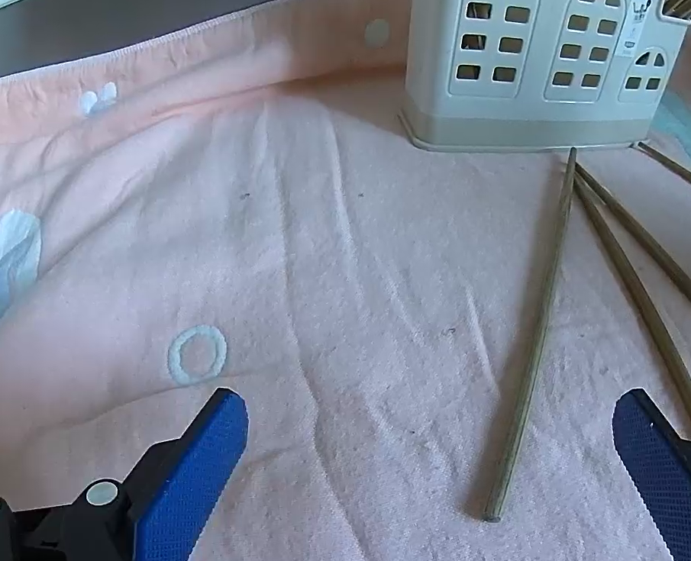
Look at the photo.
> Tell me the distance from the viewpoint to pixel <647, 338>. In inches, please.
About 7.0 in.
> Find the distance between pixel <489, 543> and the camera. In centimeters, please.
About 12.9 cm.
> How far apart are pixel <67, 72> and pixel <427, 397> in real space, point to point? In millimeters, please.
About 349 mm.
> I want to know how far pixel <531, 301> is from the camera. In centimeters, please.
About 19.5 cm.
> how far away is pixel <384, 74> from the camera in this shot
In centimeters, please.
About 35.4 cm.
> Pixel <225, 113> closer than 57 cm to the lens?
Yes.
